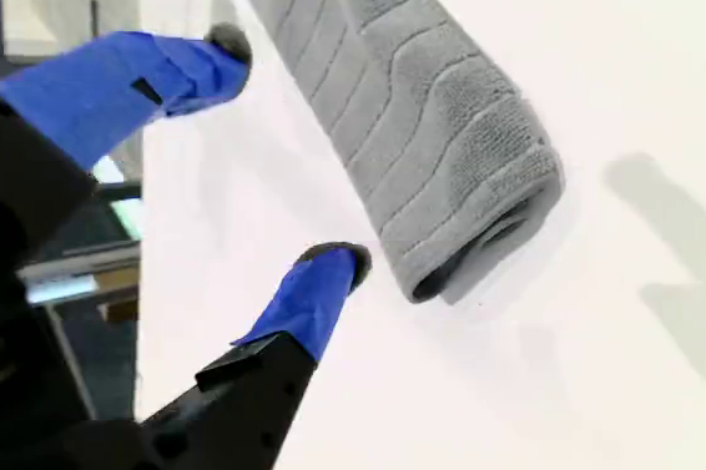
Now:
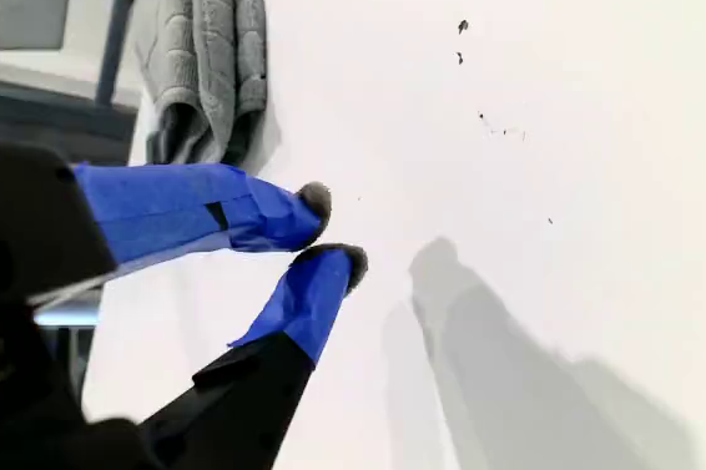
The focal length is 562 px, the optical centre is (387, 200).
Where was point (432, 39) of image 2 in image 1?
out of view
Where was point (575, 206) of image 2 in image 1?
out of view
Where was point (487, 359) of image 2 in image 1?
out of view
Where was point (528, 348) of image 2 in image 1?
out of view
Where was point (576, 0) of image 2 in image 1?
out of view
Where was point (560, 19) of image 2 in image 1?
out of view
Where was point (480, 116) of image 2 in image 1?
out of view
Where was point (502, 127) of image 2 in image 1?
out of view
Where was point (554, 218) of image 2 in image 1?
out of view
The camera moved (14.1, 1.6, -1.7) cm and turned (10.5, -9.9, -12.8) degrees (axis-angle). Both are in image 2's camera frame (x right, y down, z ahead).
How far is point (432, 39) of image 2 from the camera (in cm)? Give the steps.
Same point in image 1: out of view, so can't triangulate
Estimated depth ~ 16.7 cm
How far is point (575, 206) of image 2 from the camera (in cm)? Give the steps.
Same point in image 1: out of view, so can't triangulate
Estimated depth ~ 11.4 cm
